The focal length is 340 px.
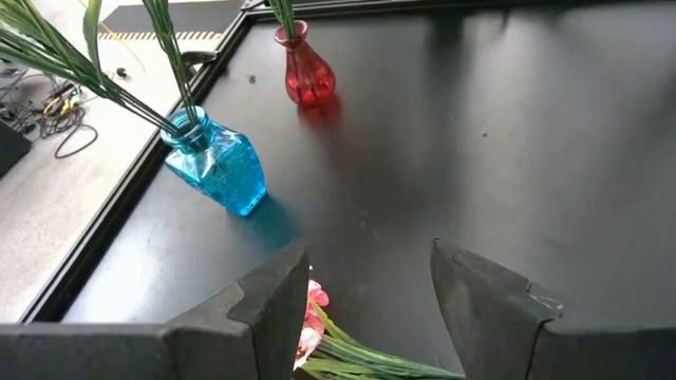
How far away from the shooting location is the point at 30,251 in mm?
1672

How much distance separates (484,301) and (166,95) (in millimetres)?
2450

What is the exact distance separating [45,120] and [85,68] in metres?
2.827

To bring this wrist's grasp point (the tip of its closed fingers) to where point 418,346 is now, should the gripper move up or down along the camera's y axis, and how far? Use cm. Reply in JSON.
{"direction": "down", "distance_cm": 10.7}

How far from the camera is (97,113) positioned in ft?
7.256

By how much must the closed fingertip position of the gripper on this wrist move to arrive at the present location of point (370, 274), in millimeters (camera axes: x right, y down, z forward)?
(17, 58, 214)

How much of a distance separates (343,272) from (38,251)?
2005 mm

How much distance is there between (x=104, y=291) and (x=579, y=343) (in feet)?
1.509

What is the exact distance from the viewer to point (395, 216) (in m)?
0.351

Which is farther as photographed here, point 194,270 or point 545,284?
point 194,270

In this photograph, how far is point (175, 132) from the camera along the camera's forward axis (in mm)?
304

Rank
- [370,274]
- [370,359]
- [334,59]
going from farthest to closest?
[334,59] → [370,274] → [370,359]

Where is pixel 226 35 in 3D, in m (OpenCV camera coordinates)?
(-0.204, -0.282, 0.607)

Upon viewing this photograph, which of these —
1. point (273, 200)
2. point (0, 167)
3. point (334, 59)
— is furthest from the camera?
point (0, 167)

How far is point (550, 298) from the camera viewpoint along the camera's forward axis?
66 millimetres

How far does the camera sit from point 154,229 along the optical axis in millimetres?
419

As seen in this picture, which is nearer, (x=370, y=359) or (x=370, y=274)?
(x=370, y=359)

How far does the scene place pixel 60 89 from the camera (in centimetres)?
246.3

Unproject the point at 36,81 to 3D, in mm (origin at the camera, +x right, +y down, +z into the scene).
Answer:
(-2357, -863, 2619)

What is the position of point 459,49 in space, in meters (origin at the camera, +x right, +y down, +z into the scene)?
(0.164, -0.199, 0.470)

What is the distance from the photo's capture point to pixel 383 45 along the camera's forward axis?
0.513 meters

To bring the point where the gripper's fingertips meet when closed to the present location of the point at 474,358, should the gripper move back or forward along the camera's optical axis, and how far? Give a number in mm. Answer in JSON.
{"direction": "back", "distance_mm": 32}

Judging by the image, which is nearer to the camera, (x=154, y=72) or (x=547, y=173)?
(x=547, y=173)

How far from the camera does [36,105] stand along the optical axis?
2426 mm

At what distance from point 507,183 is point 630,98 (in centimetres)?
17.1

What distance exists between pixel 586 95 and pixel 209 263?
45.8 centimetres

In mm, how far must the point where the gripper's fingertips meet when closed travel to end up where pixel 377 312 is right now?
213
